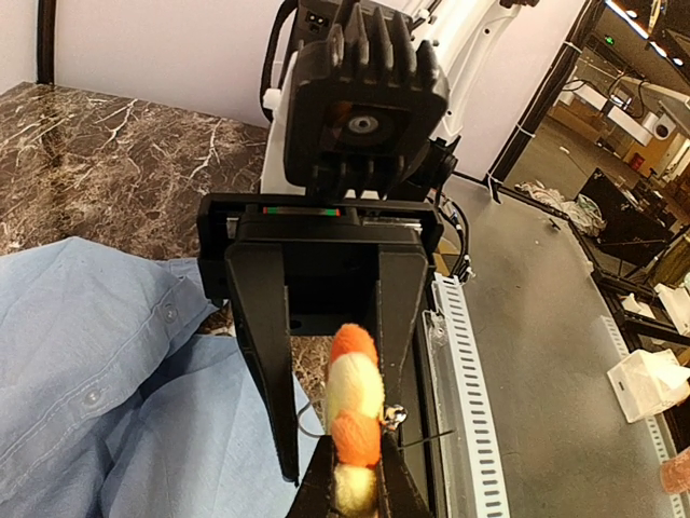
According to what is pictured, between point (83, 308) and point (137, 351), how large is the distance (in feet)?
0.13

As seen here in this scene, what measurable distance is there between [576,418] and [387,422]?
1.432ft

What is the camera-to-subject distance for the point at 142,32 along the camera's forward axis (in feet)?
1.79

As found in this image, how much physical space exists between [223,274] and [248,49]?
22.95 inches

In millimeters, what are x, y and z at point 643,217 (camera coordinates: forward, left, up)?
(2617, -2827, 370)

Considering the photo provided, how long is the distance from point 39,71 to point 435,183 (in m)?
0.83

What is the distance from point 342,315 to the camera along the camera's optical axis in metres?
0.17

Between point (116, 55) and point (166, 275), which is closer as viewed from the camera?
point (166, 275)

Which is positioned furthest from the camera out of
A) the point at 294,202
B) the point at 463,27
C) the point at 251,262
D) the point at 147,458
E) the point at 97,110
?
the point at 97,110

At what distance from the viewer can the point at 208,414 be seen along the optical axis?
0.816 ft

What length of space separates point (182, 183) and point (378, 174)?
1.337ft

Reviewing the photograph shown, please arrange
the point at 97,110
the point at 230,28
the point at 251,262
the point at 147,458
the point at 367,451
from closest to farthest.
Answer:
the point at 367,451
the point at 251,262
the point at 147,458
the point at 97,110
the point at 230,28

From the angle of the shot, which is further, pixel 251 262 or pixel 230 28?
pixel 230 28

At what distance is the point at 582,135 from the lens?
4520 mm

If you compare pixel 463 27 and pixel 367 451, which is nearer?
pixel 367 451

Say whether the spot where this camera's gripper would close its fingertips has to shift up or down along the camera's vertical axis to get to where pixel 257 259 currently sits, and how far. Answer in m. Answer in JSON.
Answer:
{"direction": "up", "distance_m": 0.053}

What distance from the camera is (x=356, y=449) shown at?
0.234 ft

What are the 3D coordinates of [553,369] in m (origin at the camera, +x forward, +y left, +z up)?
(0.419, -0.285, -0.149)

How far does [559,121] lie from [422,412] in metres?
5.73

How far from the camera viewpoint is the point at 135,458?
0.17 metres

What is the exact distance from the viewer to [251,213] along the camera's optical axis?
5.41 inches

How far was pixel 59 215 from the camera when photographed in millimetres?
339

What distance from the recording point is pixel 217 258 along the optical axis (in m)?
0.15

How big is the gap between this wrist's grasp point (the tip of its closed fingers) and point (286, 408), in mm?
25

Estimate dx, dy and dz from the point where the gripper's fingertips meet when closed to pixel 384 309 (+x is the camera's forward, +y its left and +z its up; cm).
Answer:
(3.1, -1.3, 3.7)

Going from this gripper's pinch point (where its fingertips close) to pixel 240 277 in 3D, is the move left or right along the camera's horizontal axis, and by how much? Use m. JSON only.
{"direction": "left", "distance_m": 0.035}

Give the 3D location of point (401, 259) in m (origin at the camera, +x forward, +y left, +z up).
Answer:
(0.133, -0.023, -0.001)
